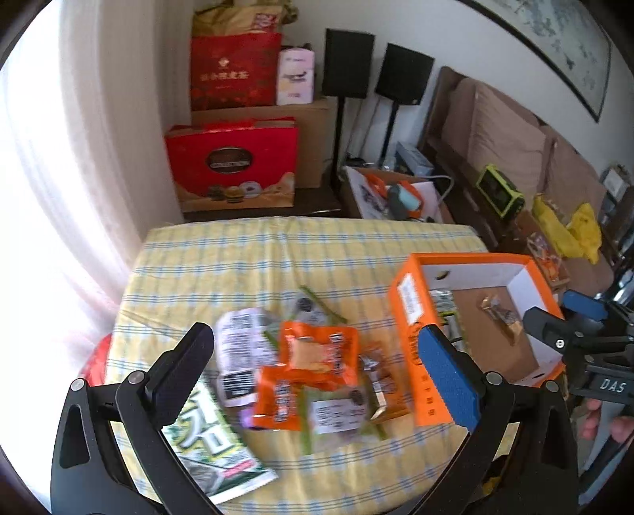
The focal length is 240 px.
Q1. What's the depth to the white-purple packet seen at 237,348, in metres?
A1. 0.214 m

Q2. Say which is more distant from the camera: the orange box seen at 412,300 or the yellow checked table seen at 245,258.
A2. the yellow checked table

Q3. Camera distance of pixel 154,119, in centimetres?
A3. 31.6 cm

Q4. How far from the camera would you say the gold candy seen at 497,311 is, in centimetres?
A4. 27.7 cm

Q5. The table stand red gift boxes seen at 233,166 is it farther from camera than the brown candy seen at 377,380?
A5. yes

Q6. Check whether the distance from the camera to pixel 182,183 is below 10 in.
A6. no

